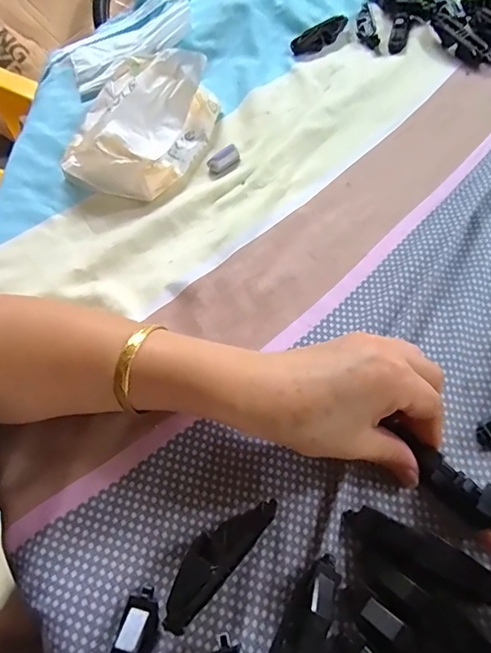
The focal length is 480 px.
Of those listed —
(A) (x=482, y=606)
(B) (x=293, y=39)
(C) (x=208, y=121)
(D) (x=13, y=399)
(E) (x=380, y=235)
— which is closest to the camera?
(A) (x=482, y=606)

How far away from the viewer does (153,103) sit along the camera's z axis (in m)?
0.435

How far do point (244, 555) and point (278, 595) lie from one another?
26 millimetres

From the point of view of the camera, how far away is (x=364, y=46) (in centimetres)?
52.1

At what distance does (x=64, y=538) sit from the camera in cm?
26.8

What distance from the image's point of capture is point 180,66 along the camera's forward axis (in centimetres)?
43.7

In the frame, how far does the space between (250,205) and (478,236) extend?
0.181m

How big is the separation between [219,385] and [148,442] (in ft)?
0.256

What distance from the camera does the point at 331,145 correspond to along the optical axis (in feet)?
1.436

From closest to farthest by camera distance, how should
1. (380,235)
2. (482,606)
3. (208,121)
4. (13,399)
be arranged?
1. (482,606)
2. (13,399)
3. (380,235)
4. (208,121)

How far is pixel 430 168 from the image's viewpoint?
0.421 m

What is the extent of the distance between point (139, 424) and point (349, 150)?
306 millimetres

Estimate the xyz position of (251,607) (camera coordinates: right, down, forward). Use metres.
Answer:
(0.003, 0.148, 0.251)

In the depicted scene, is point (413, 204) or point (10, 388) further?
point (413, 204)

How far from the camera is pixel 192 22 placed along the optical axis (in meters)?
0.527

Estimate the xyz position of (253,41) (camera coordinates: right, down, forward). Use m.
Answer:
(0.008, -0.311, 0.520)

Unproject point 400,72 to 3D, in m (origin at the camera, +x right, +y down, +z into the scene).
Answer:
(0.161, -0.264, 0.497)

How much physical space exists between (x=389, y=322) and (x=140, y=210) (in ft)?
0.731

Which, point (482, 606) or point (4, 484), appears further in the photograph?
point (4, 484)

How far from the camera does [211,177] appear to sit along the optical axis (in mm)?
429

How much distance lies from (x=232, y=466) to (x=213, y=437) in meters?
0.021

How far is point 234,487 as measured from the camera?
0.932 ft
